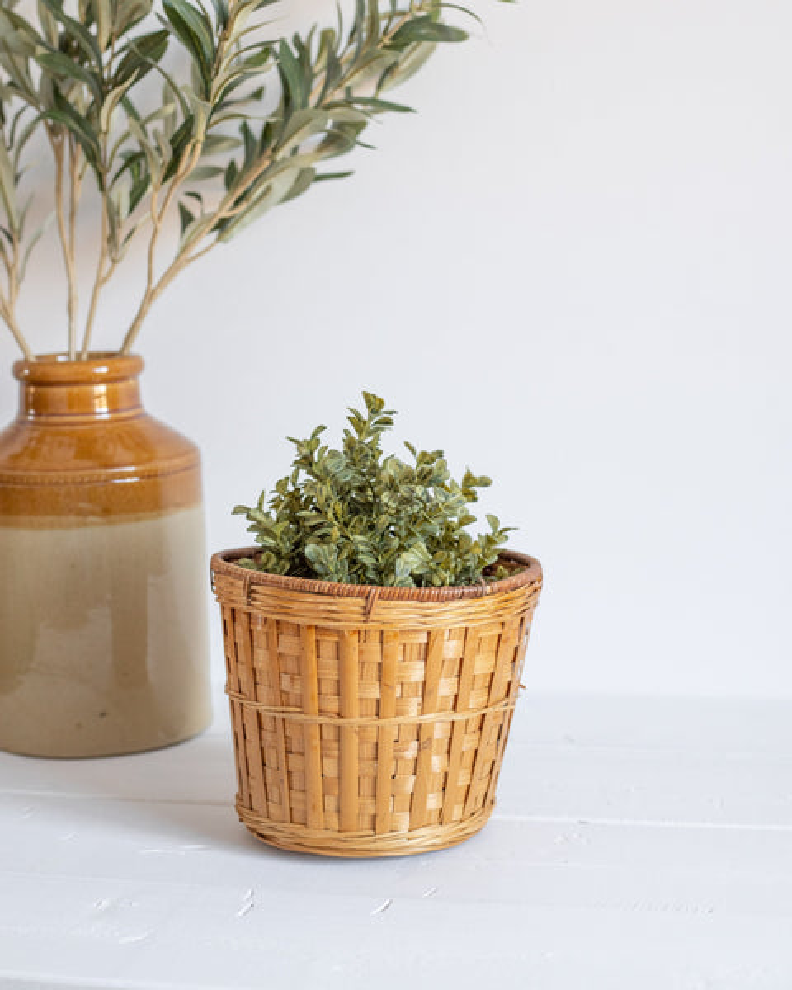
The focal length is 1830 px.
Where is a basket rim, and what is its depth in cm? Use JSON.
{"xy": [377, 589], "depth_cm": 94.0}
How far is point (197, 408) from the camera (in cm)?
131.0
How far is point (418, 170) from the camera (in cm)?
125.0
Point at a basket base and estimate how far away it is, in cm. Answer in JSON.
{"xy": [362, 839], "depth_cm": 97.1}
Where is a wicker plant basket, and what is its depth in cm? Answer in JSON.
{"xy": [370, 707], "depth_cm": 95.3}
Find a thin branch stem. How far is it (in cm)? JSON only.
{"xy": [65, 245], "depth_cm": 121.2}
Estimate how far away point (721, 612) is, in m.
1.270
